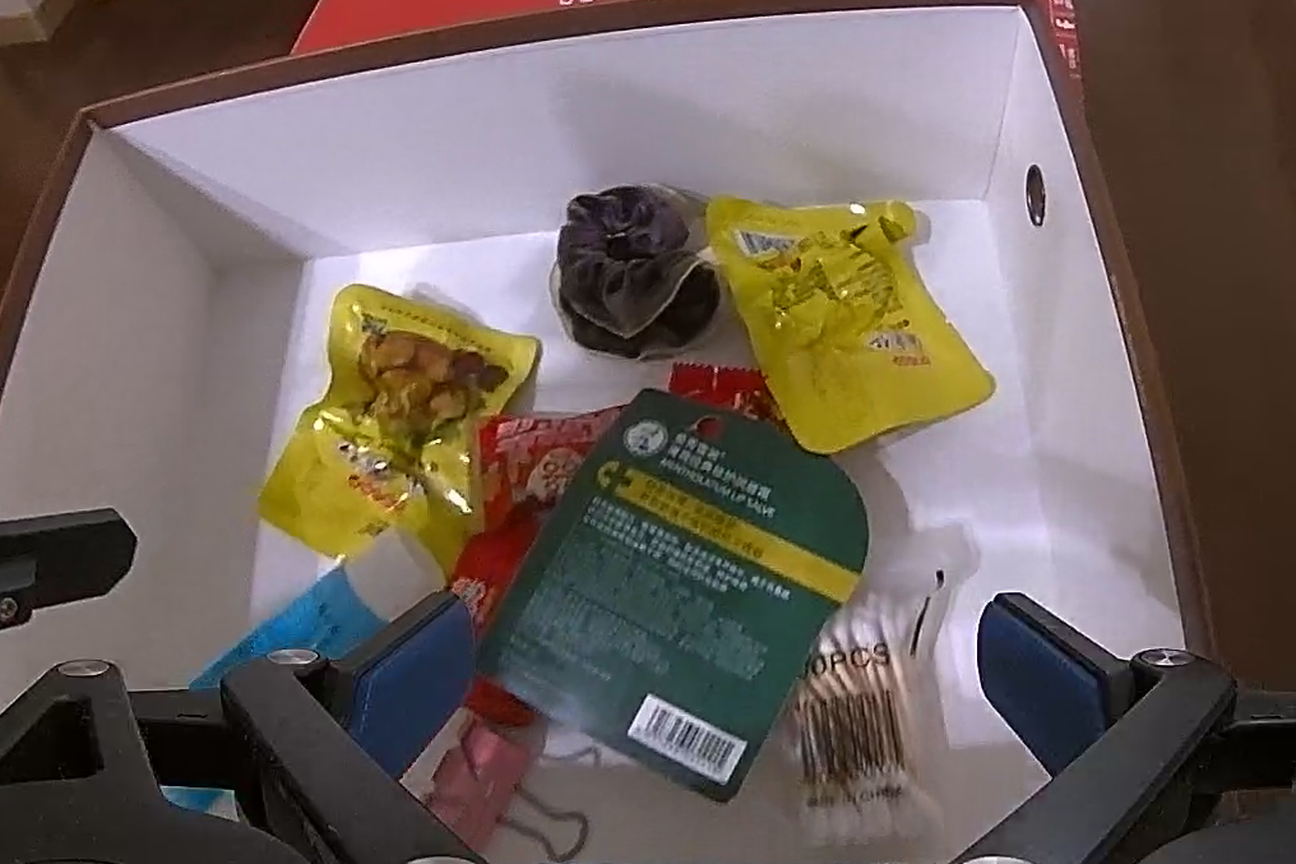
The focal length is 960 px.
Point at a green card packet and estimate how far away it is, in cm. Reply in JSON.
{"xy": [658, 620], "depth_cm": 26.8}
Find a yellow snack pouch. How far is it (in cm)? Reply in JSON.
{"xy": [857, 355], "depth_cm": 31.4}
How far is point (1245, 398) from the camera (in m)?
1.034
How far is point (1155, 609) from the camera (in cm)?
19.8
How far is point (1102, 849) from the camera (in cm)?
6.0
